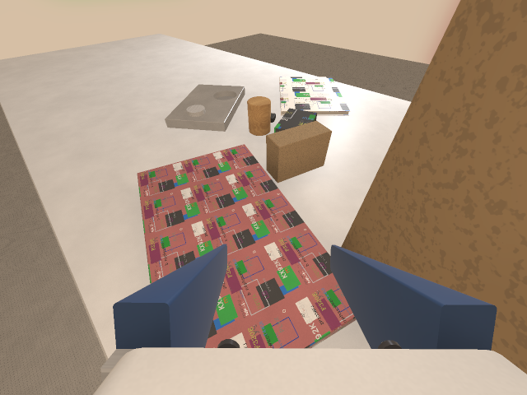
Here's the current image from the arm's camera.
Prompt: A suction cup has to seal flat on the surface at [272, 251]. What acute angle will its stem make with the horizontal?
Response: About 90 deg

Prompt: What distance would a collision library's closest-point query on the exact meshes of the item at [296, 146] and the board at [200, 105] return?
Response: About 5 inches

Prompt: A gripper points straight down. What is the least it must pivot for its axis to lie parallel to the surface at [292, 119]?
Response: About 90 deg

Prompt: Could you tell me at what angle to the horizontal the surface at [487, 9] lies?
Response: About 90 deg

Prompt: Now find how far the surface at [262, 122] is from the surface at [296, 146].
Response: About 5 inches

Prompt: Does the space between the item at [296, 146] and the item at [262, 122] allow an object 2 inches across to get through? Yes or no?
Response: Yes

